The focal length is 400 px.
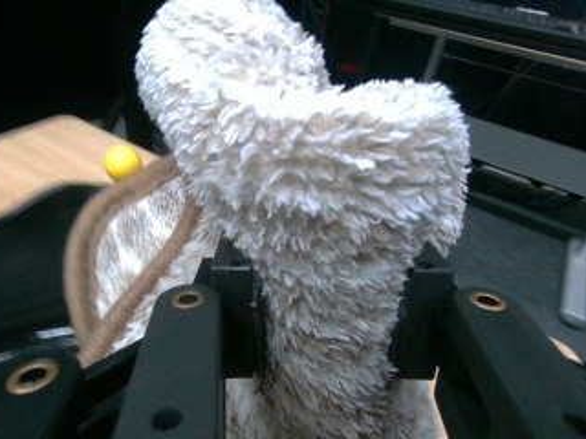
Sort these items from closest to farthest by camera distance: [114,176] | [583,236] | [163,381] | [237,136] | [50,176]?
[163,381] < [237,136] < [114,176] < [50,176] < [583,236]

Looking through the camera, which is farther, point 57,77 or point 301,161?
point 57,77

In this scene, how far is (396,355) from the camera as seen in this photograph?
0.083 metres

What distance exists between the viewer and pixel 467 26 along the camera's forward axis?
0.918 m

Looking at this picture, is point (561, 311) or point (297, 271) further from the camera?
point (561, 311)

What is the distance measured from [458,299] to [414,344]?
0.57 inches

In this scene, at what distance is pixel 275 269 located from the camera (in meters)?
0.079

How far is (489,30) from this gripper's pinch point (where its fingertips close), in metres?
0.997

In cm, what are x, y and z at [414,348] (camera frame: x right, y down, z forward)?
(2.5, 2.6, 8.2)

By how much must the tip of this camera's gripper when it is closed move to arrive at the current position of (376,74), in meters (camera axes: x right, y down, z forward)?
(0.314, -0.565, 1.428)

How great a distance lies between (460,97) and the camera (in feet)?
5.252

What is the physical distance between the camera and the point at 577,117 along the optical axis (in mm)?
1508

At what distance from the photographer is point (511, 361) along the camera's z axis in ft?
0.192

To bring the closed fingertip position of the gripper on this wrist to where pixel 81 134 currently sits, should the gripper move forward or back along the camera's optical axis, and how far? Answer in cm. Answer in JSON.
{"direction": "forward", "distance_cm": 51.5}

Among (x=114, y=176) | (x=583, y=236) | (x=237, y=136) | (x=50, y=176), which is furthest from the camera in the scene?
(x=583, y=236)

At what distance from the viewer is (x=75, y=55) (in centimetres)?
125.4

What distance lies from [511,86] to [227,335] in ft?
5.791

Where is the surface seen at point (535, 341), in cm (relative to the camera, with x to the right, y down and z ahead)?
(3.7, 1.9, 6.3)

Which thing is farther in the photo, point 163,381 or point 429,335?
point 429,335

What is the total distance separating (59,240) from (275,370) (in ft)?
0.887

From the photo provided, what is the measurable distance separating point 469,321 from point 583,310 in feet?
5.102

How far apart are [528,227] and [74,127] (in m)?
1.704

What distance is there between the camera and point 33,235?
0.293 m

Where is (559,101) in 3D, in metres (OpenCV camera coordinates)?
(0.981, -0.437, 1.509)

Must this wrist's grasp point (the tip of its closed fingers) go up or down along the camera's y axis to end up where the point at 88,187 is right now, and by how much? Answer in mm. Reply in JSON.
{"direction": "up", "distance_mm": 35}

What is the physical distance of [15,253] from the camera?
0.910 feet

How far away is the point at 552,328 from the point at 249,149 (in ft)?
4.905
